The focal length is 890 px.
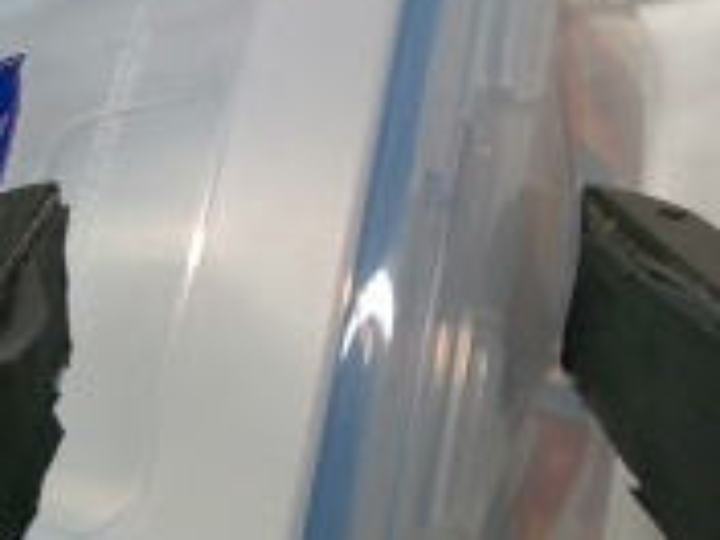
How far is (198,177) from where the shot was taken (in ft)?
0.346

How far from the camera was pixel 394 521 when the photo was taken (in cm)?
8.4

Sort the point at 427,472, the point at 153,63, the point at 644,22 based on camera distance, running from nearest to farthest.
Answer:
the point at 427,472 < the point at 153,63 < the point at 644,22

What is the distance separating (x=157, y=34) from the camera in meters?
0.120

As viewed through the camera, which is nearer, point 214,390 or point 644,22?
point 214,390

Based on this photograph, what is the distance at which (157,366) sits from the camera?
3.94 inches

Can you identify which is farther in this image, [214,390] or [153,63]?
[153,63]

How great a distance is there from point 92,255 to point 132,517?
0.115 feet

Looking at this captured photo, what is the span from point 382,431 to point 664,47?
9.9 centimetres

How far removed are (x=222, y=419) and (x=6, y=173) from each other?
6.5 centimetres

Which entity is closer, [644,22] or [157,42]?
[157,42]

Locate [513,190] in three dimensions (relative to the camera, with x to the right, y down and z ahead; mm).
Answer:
(15, -8, 95)

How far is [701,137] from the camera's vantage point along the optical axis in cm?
14.5

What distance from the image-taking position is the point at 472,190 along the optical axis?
9.1 centimetres

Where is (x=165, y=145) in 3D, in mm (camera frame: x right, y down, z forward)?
(-25, -16, 111)

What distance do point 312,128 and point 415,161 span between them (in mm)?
14

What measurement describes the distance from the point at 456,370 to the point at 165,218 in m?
0.041

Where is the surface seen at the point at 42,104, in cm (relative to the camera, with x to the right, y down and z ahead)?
(-5.0, -2.6, 13.3)

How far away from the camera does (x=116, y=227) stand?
112 millimetres

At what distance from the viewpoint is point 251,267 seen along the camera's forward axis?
9.7cm

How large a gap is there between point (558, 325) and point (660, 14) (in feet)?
0.270

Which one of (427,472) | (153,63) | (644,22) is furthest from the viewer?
(644,22)

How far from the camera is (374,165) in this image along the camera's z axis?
0.297ft
